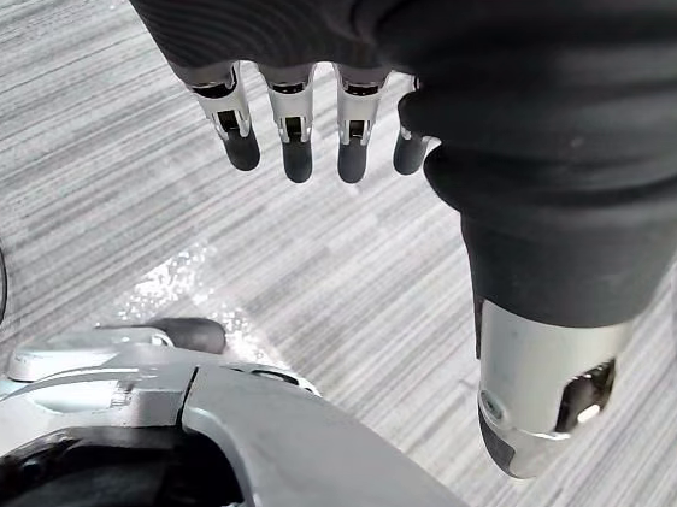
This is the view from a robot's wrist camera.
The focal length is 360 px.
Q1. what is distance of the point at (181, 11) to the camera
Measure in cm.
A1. 7.7

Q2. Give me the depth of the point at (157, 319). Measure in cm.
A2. 54.4

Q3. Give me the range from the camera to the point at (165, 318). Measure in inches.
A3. 21.4

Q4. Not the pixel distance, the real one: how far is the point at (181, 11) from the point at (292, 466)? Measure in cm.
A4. 9.4

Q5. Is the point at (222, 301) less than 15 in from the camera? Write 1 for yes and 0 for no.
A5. 0

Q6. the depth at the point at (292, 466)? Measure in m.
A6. 0.067

